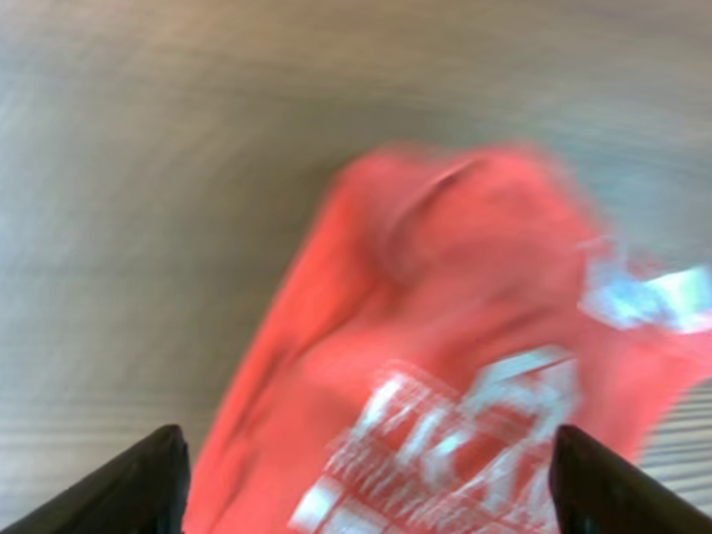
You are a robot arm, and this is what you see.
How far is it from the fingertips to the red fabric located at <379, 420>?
Approx. 9.8cm
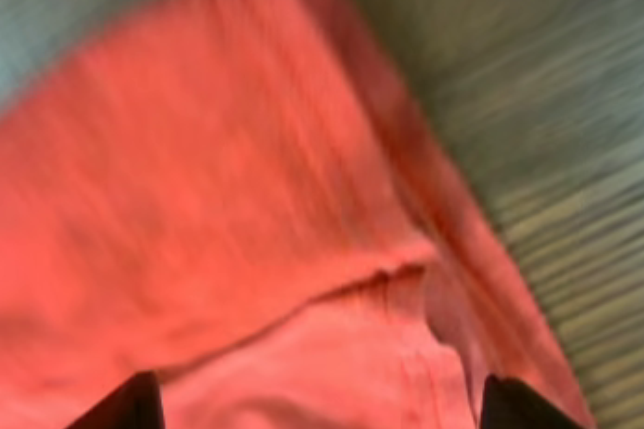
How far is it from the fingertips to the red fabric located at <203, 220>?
Approx. 7.1cm
